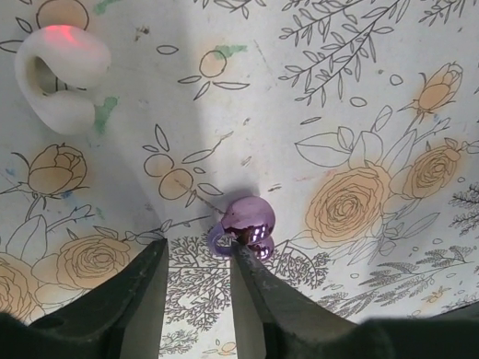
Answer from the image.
Query: Which would survive longer if the image were gradually cropped from the right: the white earbud @ (59, 75) or the purple earbud @ (245, 220)?
Result: the white earbud
Query: Measuring horizontal pixel position from the image's left edge, is the purple earbud @ (245, 220) nearer to that edge than the white earbud @ (59, 75)?
Result: no
